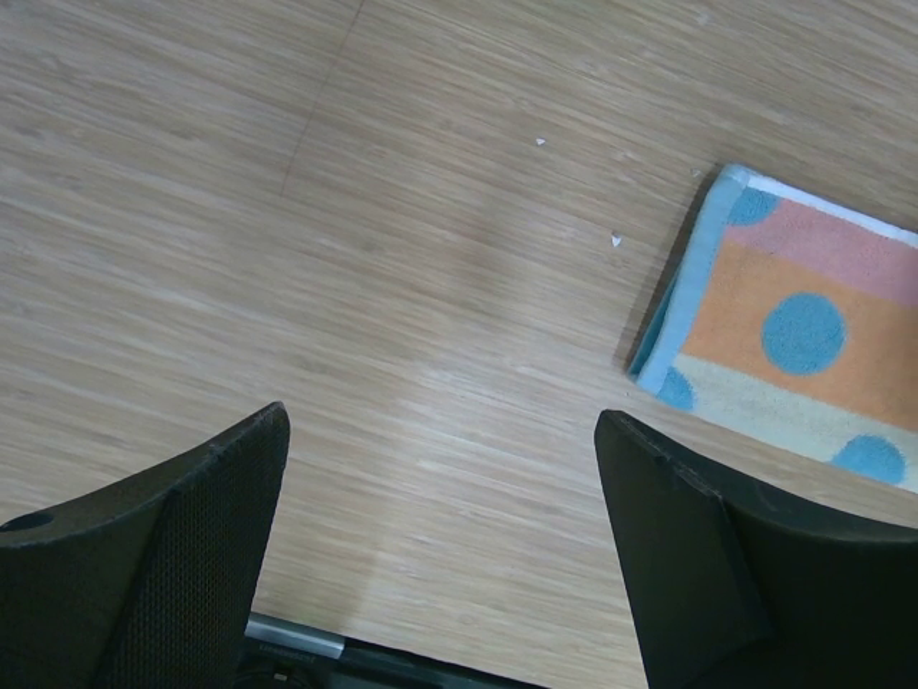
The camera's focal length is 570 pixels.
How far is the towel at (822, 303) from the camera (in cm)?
30.5
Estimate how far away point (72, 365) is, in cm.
28.8
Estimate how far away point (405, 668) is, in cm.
33.7
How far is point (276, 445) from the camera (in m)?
0.136
